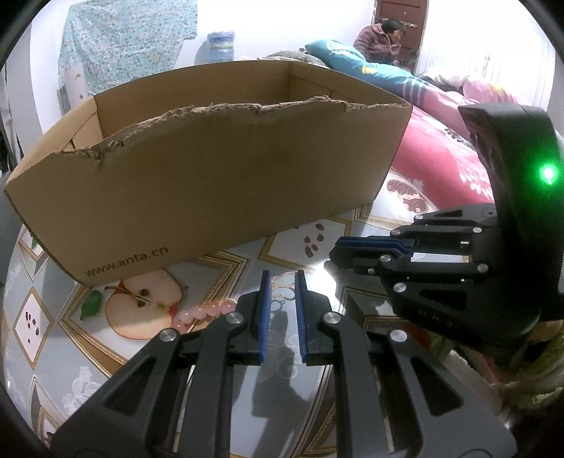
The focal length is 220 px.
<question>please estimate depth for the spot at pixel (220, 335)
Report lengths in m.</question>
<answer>0.069 metres.</answer>
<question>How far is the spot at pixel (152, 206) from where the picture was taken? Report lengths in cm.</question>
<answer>10.7 centimetres.</answer>
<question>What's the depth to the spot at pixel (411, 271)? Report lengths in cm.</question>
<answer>10.3 centimetres.</answer>
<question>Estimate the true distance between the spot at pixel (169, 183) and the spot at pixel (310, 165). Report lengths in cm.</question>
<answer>8.9 centimetres.</answer>
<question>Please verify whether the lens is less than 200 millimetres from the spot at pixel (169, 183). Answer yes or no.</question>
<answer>Yes.</answer>
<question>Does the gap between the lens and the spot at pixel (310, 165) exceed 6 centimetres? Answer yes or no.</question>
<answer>Yes.</answer>
